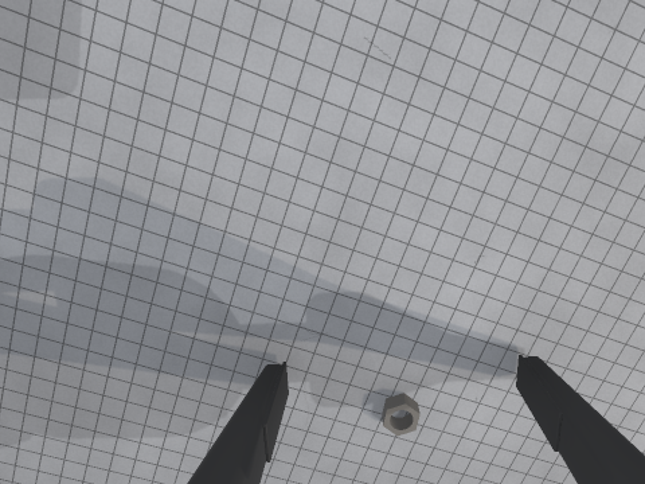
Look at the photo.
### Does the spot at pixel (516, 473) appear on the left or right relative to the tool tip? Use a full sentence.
Relative to the gripper, the spot at pixel (516, 473) is on the right.

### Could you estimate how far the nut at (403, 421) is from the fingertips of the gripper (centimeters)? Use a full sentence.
The separation between the fingertips and the nut at (403, 421) measures 2.2 centimeters.

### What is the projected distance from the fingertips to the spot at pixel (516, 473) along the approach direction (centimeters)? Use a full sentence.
Along the tool axis, the spot at pixel (516, 473) sits beyond the tool tip by 0.5 centimeters.

